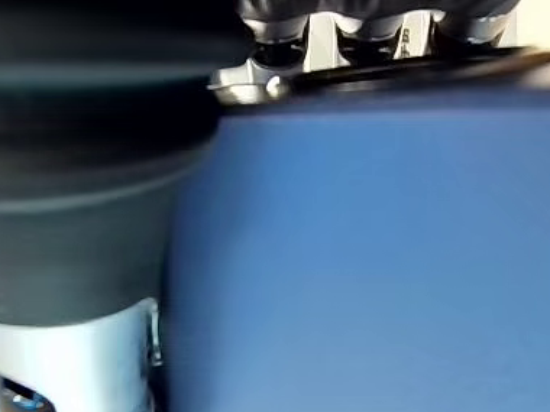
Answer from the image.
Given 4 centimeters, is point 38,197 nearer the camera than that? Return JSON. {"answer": false}
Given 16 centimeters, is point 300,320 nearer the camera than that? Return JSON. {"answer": true}
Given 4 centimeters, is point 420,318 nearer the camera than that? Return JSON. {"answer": false}
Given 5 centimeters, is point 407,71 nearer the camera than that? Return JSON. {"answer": false}
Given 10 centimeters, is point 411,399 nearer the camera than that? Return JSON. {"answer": true}
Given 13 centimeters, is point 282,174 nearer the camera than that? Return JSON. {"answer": true}
